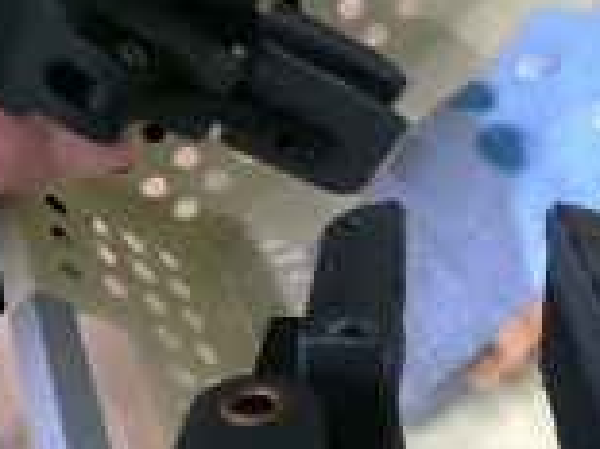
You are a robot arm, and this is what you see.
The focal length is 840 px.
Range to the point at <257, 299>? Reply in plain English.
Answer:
The distance from the camera to the point at <257, 299> is 296 mm.
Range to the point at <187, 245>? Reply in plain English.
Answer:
The distance from the camera to the point at <187, 245> is 304 mm.
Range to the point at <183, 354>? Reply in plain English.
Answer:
The distance from the camera to the point at <183, 354> is 256 mm.
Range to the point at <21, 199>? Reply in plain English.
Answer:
The distance from the camera to the point at <21, 199> is 249 mm.
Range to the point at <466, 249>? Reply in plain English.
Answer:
The distance from the camera to the point at <466, 249> is 218 mm.
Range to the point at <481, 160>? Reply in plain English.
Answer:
The distance from the camera to the point at <481, 160> is 227 mm.
